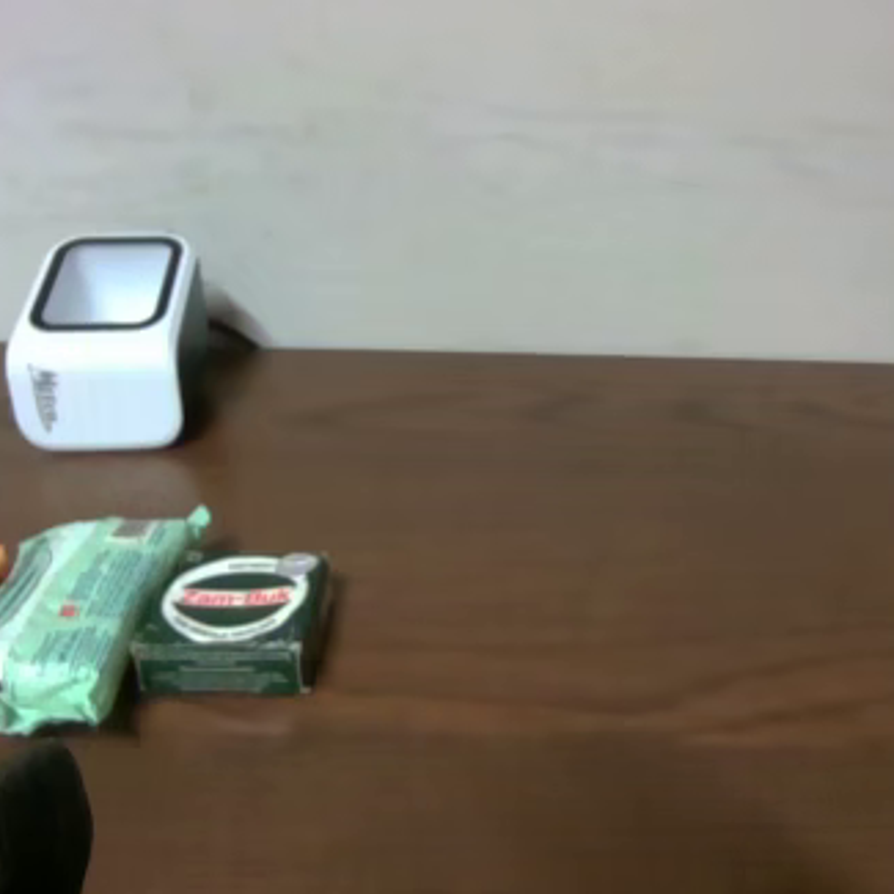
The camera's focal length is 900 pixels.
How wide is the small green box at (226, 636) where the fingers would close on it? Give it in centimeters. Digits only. 6.5
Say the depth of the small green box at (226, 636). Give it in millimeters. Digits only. 324
